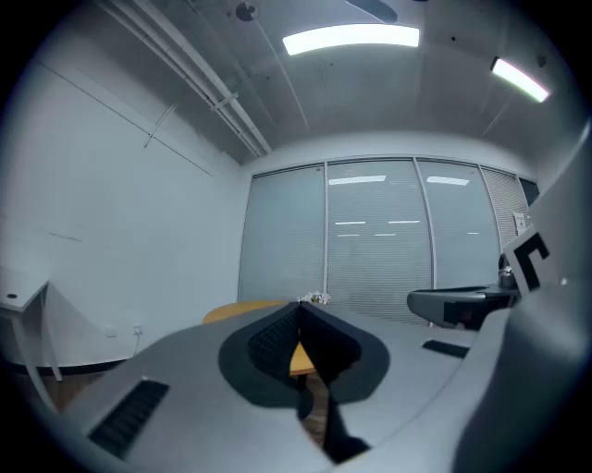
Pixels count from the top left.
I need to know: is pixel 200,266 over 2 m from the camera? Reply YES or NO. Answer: NO
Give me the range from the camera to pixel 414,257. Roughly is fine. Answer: about 1.1 m
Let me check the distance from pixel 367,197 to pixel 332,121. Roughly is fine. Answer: about 1.3 m
